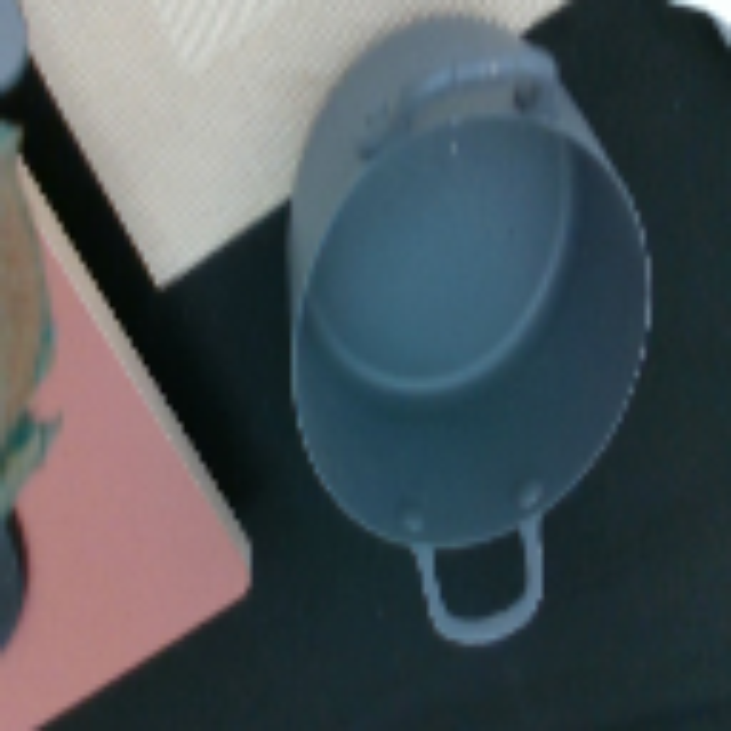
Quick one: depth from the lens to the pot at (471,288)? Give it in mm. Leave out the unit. 251
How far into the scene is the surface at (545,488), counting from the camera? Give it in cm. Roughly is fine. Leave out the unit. 24
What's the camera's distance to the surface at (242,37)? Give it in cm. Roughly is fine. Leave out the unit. 21
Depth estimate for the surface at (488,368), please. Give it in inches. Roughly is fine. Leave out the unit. 10
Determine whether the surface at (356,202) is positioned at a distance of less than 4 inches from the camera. No.
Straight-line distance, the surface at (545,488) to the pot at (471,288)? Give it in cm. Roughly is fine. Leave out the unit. 6
